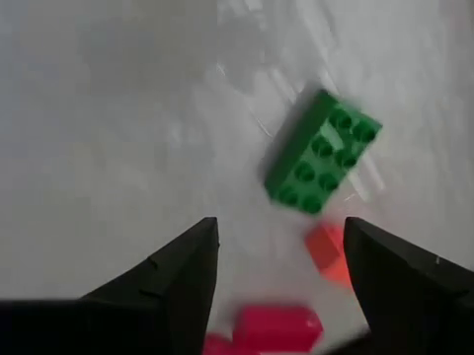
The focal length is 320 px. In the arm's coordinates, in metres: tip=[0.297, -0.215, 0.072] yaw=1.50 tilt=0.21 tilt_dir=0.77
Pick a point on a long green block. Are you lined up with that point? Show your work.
Long green block: pixel (321, 153)
Where the gripper would land: (244, 145)
Offset right in the picture ≈ 0.036 m
Offset up in the picture ≈ 0.002 m
Picture right, in the arm's axes = (cos(yaw), sin(yaw)) = (cos(1.50), sin(1.50)) = (0.071, 0.997)
Picture up, in the arm's axes = (-sin(yaw), cos(yaw)) = (-0.997, 0.071)
Move = offset right · picture right + offset up · picture up = 0.036 · (0.071, 0.997) + 0.002 · (-0.997, 0.071) = (0.001, 0.036) m
Goal = tip + move = (0.297, -0.215) + (0.001, 0.036) = (0.298, -0.179) m
Length of the move = √(0.001² + 0.036²) = 0.036 m
Lined up (within 0.02 m)? 0.036 ≥ 0.02, so no
